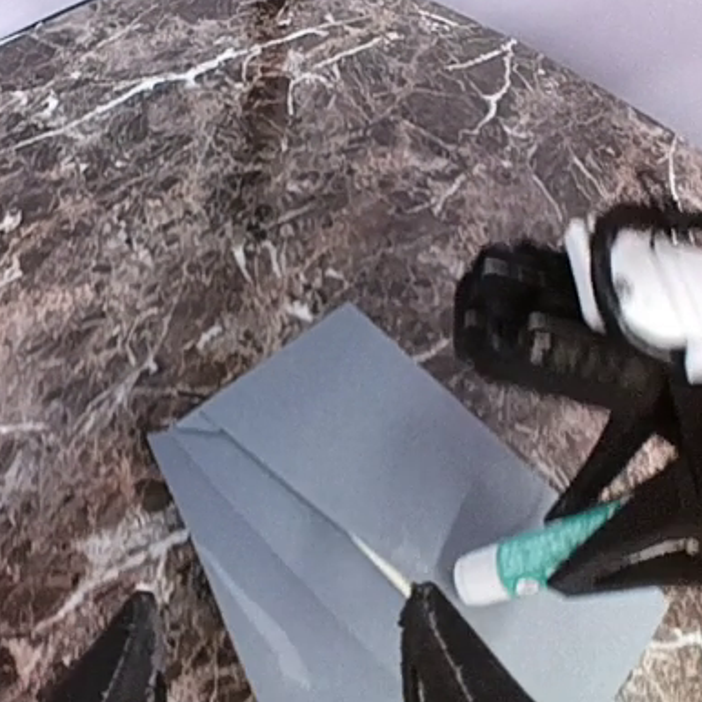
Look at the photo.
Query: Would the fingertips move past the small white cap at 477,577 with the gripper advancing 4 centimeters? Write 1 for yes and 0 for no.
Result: 0
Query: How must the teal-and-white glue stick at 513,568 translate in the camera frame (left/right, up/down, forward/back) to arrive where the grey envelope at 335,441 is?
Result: Left: 6 centimeters, up: 3 centimeters and forward: 7 centimeters.
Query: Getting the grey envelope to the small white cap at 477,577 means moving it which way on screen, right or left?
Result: Right.
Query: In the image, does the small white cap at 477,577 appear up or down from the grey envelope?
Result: Down.
